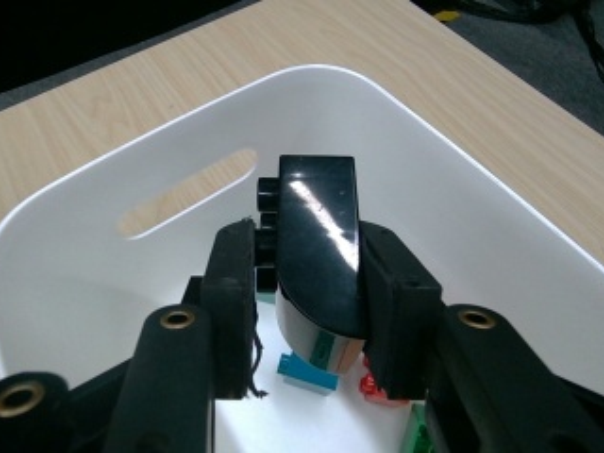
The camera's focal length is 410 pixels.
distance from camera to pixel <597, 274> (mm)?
I'd estimate 151 mm.

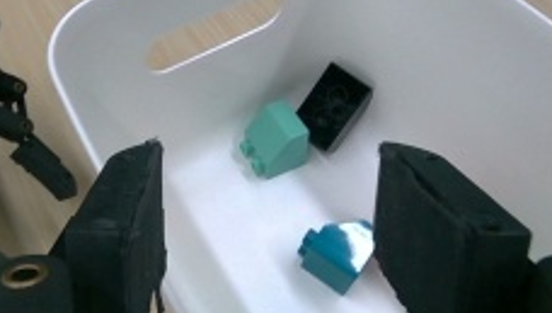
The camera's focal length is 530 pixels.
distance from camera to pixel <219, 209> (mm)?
I'd estimate 323 mm.

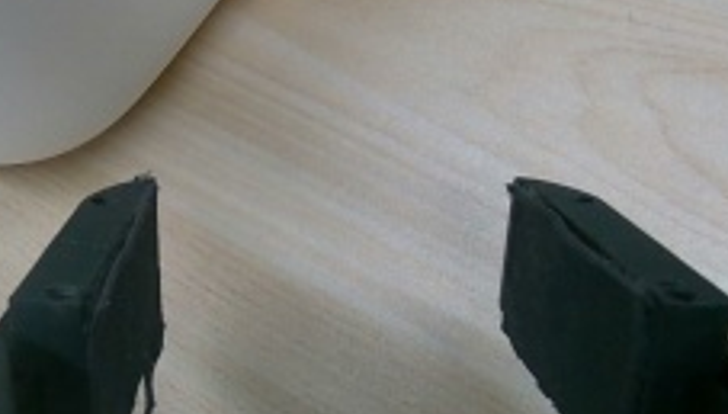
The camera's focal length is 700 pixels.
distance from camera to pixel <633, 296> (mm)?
I'd estimate 73 mm.

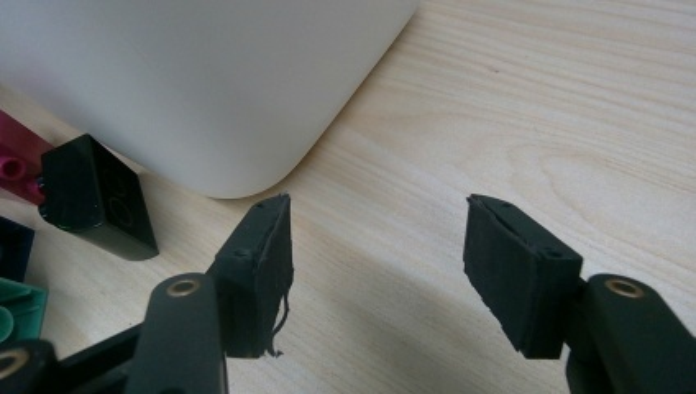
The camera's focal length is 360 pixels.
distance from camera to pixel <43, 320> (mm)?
I'd estimate 140 mm.

